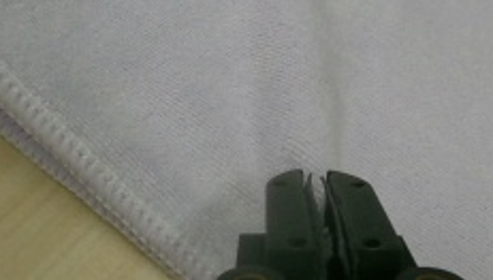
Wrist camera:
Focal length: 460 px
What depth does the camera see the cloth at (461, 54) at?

17.9 cm

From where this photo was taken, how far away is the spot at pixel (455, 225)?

13.5 cm

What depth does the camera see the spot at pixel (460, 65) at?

17.7 cm

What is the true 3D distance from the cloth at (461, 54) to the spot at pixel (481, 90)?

1.7 cm

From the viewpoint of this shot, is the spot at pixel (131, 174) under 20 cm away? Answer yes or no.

yes

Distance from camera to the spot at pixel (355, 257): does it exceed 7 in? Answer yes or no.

no

